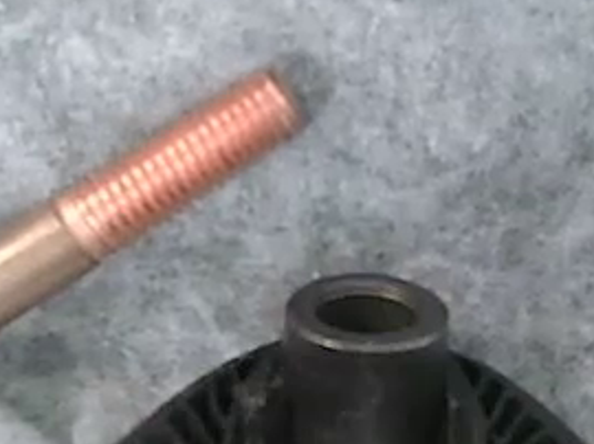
What's the distance from my viewpoint to the spot at pixel (113,343) in inches? Answer in JSON. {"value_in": 5}
What's the distance from my viewpoint to the spot at pixel (289,293) in inches? Answer in JSON. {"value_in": 5}
What's the distance from my viewpoint to the spot at pixel (133,330) in inches? Answer in JSON. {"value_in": 5}
